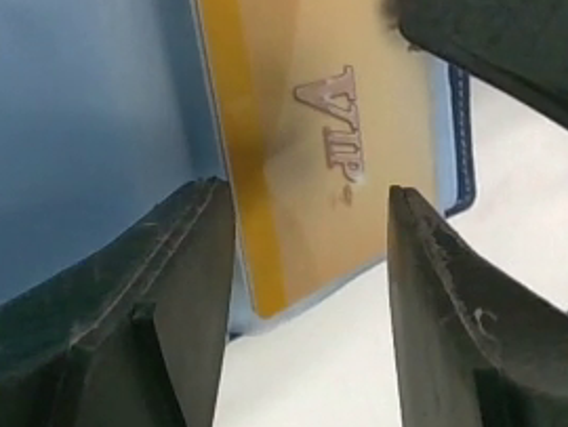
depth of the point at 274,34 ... 16.7 cm.
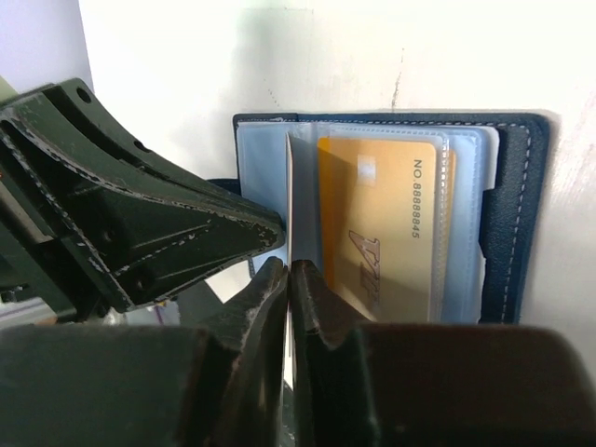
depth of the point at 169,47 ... 27.6 cm.
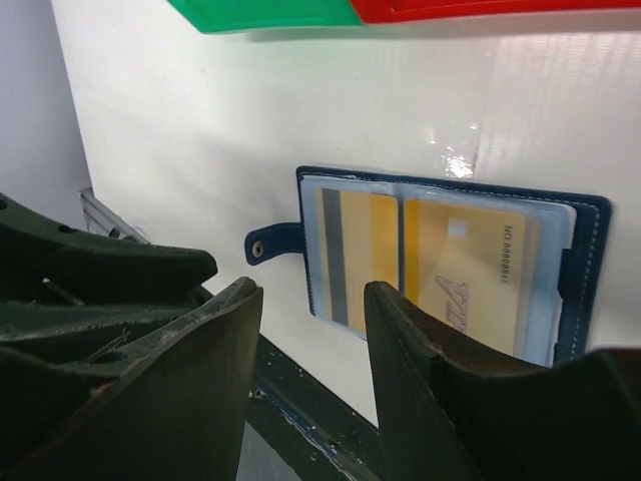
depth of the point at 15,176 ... 58.1 cm.
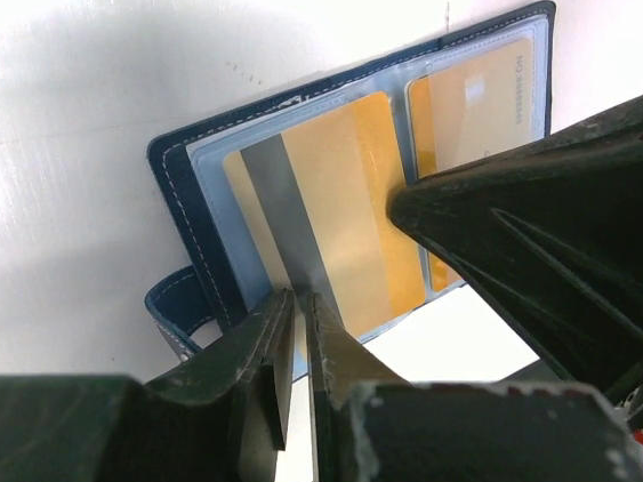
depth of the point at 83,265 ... 11.8 cm.
